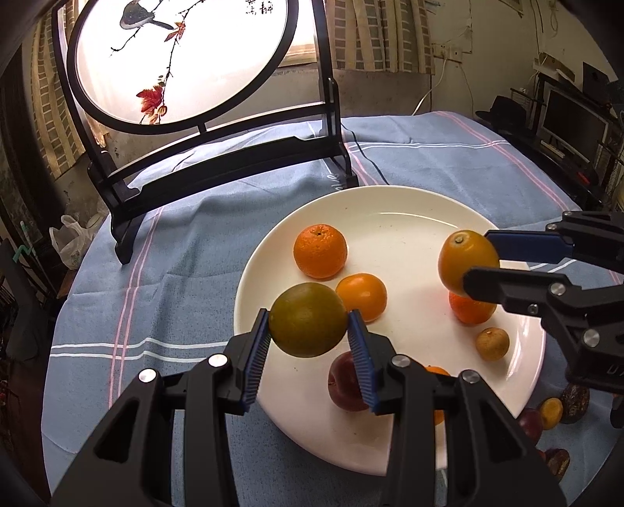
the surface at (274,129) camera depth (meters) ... 0.466
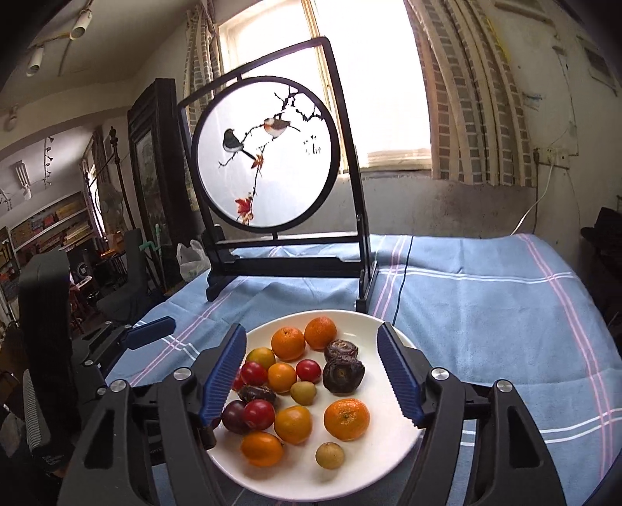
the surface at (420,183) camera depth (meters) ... 0.907
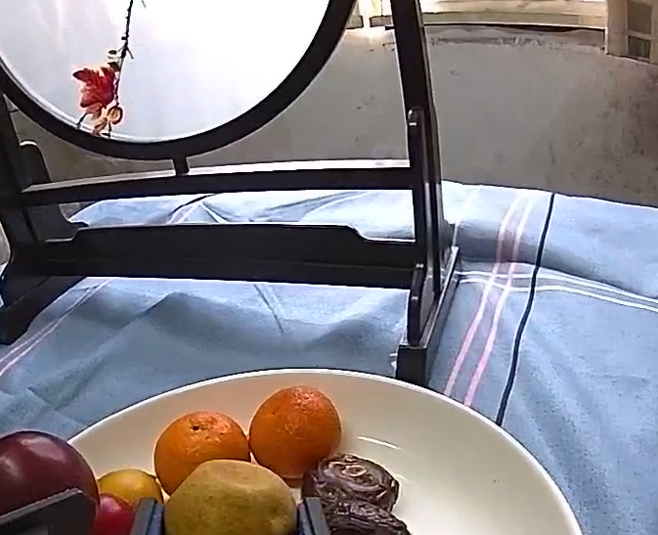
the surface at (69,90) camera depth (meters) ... 0.398
